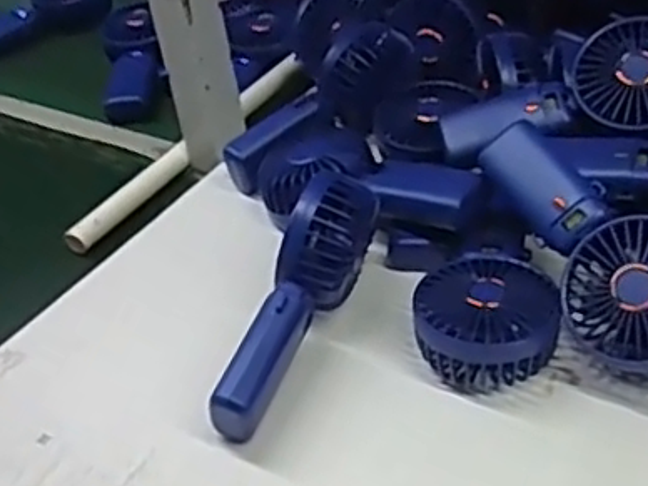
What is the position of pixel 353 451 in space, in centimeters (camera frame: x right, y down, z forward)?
(1.7, 11.8, 52.7)

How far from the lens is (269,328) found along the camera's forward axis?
54.2cm

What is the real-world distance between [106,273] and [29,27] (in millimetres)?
541

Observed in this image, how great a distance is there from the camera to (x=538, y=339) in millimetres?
530

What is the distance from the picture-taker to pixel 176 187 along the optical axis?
776 millimetres

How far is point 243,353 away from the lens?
53.3 cm

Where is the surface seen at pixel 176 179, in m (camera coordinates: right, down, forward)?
(-0.123, -0.053, 0.785)

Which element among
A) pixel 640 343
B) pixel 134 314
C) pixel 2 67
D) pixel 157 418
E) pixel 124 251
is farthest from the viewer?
pixel 2 67

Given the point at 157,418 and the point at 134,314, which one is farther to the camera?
the point at 134,314

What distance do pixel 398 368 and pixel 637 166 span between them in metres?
0.200

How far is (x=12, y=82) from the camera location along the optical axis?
3.742 feet

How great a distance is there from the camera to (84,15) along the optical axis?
3.747ft

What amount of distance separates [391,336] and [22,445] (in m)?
0.230

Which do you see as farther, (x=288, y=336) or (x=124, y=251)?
(x=124, y=251)

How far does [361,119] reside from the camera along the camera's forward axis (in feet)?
2.481

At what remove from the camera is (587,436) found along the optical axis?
1.699ft

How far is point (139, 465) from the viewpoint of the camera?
537 mm

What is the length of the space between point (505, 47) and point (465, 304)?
0.816 feet

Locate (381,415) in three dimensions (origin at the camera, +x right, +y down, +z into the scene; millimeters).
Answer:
(34, 100, 544)

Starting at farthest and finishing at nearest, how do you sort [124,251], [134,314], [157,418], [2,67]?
[2,67] → [124,251] → [134,314] → [157,418]

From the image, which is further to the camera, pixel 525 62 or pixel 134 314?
pixel 525 62

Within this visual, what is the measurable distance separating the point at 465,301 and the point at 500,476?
106mm

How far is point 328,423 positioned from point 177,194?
0.291 meters
